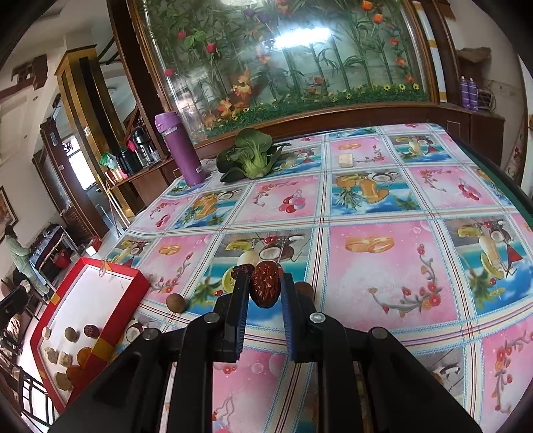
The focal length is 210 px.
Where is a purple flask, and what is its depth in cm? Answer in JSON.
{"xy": [169, 124], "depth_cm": 43.8}
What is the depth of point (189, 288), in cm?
22.6
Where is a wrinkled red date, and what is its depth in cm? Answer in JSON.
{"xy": [265, 286], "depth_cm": 11.8}
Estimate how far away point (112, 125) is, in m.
1.570
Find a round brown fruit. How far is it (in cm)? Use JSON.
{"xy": [176, 304], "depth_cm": 19.0}
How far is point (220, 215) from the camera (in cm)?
34.6
